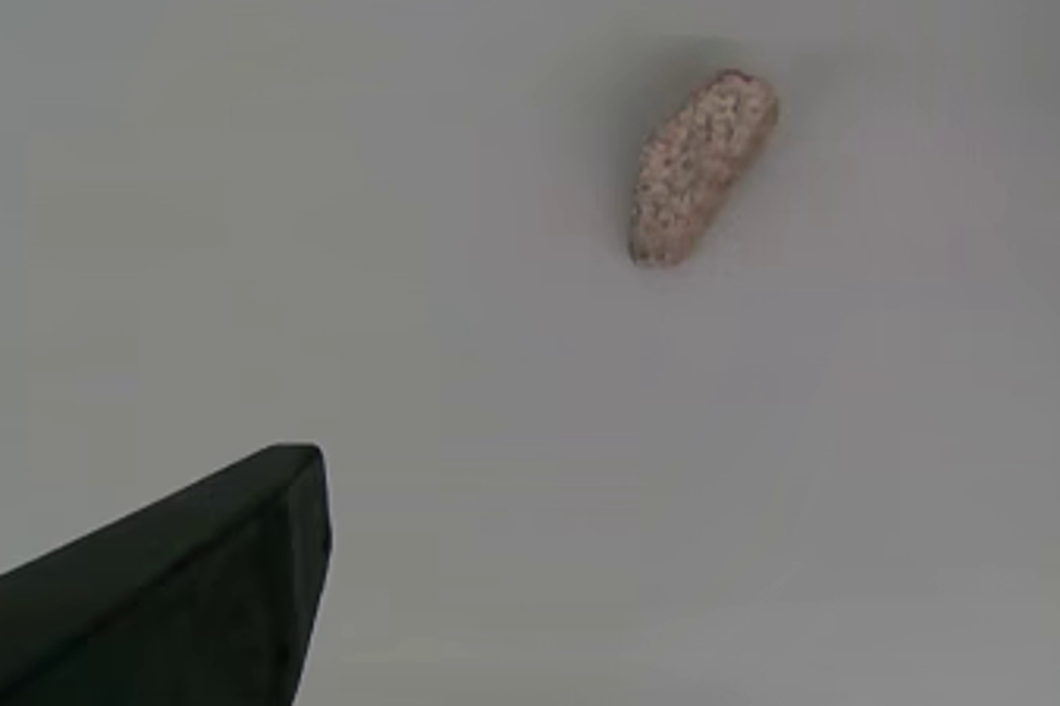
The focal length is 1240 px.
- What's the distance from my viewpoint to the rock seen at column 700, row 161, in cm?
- The estimated depth of the rock seen at column 700, row 161 from the camera is 38.3 centimeters.
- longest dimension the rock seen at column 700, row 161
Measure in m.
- In the real world, the longest dimension of the rock seen at column 700, row 161 is about 0.066 meters.
